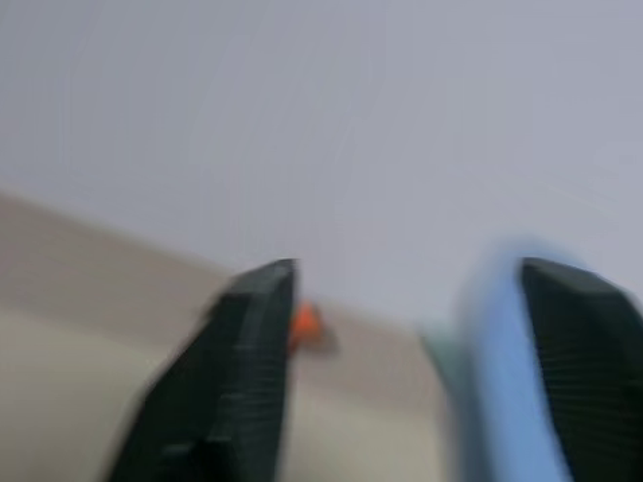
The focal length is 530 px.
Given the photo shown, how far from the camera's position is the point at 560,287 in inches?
3.26

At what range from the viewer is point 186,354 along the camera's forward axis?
0.237 ft

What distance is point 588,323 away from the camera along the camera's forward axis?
0.073 m

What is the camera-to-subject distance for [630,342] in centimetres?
6.6
